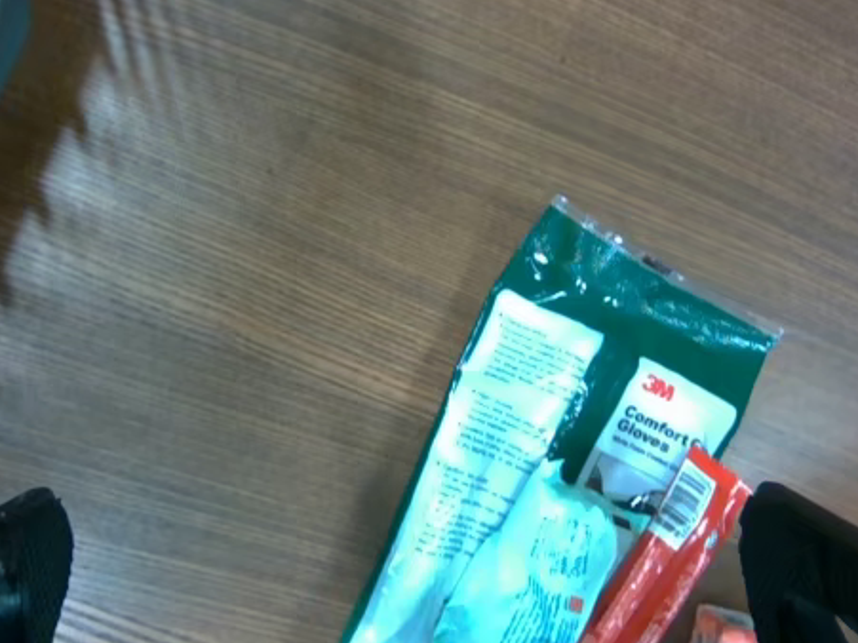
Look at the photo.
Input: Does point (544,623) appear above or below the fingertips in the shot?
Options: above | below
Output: below
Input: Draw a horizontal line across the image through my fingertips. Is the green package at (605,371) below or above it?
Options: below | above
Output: above
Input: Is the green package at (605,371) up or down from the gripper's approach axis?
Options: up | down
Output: down
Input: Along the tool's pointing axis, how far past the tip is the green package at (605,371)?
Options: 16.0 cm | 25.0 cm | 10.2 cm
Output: 16.0 cm
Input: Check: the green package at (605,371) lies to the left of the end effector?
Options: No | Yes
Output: No
